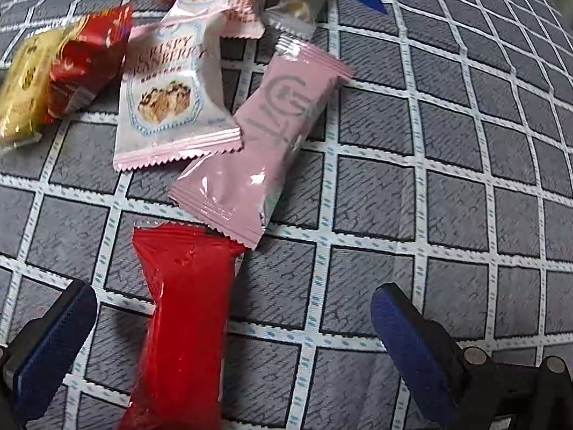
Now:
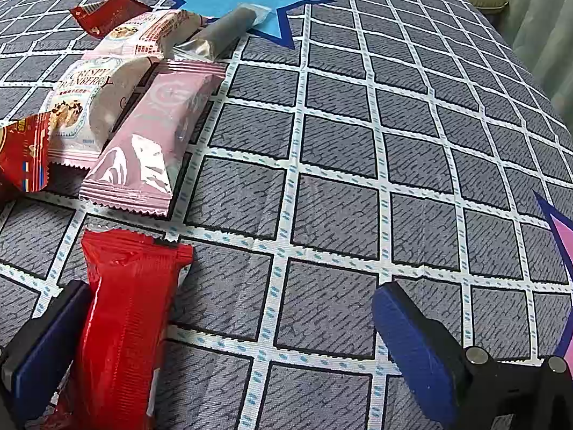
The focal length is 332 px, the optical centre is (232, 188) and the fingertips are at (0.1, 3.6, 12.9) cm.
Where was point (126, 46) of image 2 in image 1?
[212, 11]
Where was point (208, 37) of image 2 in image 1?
out of view
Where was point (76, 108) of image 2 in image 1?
[179, 90]
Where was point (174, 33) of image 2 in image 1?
out of view
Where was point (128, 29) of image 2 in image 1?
out of view
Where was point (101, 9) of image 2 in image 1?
out of view
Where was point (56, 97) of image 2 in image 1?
[140, 85]
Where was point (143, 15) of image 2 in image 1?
out of view
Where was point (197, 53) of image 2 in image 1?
[296, 18]
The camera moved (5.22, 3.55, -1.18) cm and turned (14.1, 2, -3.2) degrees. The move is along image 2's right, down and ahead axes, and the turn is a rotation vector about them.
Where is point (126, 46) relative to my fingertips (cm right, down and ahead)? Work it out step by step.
Match in image 1: (212, 11)
Lens distortion: too large to triangulate
Depth ≈ 18.0 cm
Right of the camera ≈ -6.4 cm
Down from the camera ≈ -8.6 cm
From the fingertips = (right, down, depth) − fingertips = (-6.4, -8.6, 18.0) − (0.1, 3.6, 12.9) = (-6.5, -12.2, 5.1) cm
Between the fingers? no
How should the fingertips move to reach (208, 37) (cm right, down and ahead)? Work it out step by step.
Match in image 1: out of view, so can't triangulate
Depth ≈ 18.9 cm
Right of the camera ≈ -1.5 cm
Down from the camera ≈ -9.3 cm
From the fingertips = (right, down, depth) − fingertips = (-1.5, -9.3, 18.9) − (0.1, 3.6, 12.9) = (-1.6, -12.9, 6.0) cm
Between the fingers? no
